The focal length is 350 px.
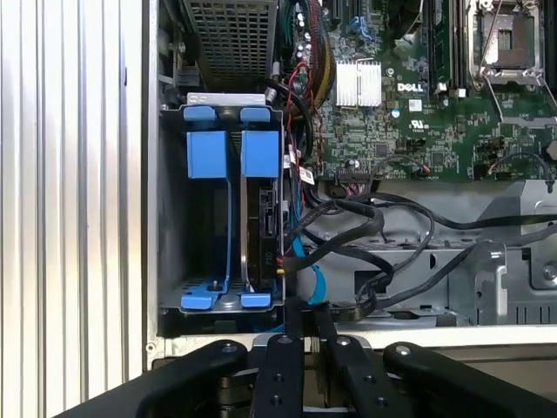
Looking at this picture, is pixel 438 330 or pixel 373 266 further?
pixel 373 266

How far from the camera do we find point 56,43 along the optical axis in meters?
0.330

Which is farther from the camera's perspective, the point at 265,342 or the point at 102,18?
the point at 102,18

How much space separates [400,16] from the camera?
29.2cm

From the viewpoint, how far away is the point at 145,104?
180 mm

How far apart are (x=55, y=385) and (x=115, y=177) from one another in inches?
7.98

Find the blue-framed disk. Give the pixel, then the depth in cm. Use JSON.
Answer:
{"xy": [263, 210], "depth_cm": 20.0}

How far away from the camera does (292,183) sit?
0.271 m

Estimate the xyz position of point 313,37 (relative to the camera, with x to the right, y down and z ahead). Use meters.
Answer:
(0.028, -0.137, 0.266)

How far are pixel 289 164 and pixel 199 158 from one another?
9.8 cm

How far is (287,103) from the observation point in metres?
0.268

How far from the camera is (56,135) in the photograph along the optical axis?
32.6 cm

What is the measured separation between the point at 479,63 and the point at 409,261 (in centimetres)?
23.3

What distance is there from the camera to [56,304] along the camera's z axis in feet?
1.052

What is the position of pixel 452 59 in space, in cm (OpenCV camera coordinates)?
(16.6, -14.6, 32.4)

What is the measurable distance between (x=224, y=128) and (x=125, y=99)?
0.612ft

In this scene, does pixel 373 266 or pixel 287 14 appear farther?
pixel 287 14

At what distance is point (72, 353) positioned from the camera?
1.054 ft
